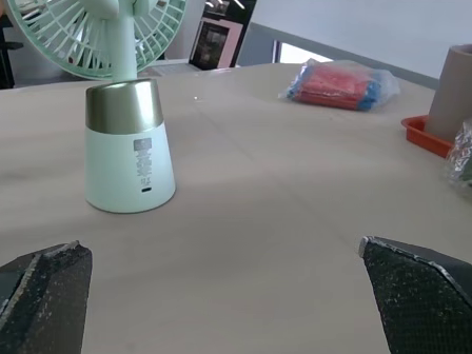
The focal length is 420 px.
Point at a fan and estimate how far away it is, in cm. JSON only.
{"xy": [102, 19], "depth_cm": 29.3}
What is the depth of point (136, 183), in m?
0.332
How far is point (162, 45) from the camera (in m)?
0.334
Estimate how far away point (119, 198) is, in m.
0.336
